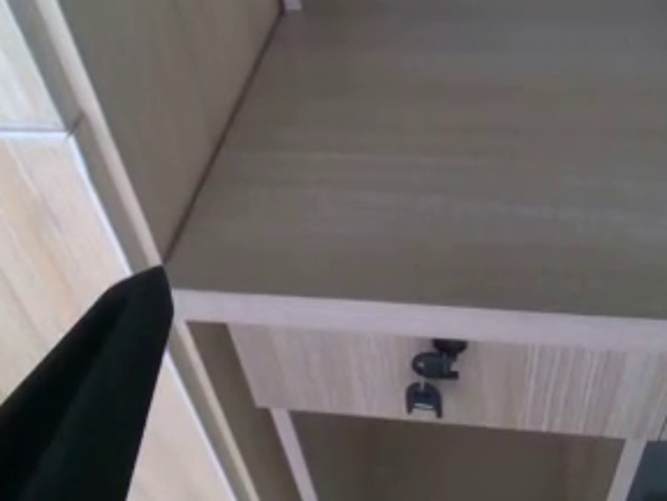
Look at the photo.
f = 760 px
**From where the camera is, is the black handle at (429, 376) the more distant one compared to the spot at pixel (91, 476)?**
yes

